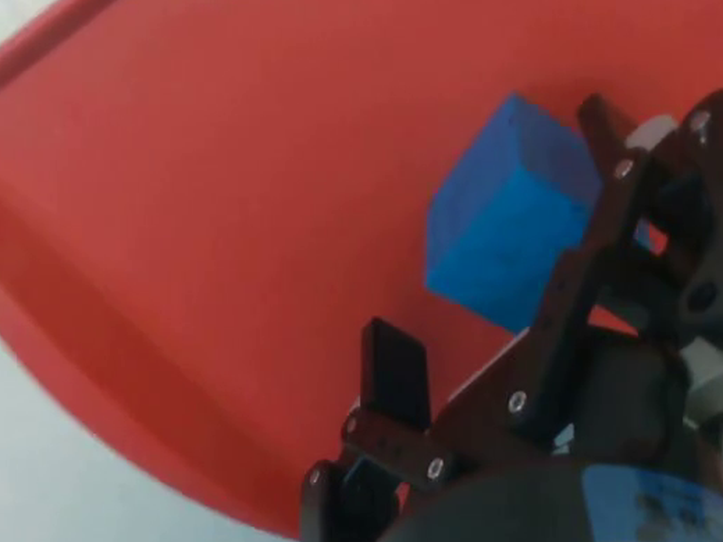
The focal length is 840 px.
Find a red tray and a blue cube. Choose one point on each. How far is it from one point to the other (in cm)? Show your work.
Red tray: pixel (164, 202), depth ≈ 30.5 cm
Blue cube: pixel (510, 207), depth ≈ 22.6 cm
Gap in the image plane ≈ 11.3 cm
Depth gap = 30.5 − 22.6 = 7.9 cm
Distance = √(gap in the image plane² + depth gap²) = √(11.3² + 7.9²) = 13.8 cm
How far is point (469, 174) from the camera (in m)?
0.26
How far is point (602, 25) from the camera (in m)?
0.25
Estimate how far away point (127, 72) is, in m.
0.27
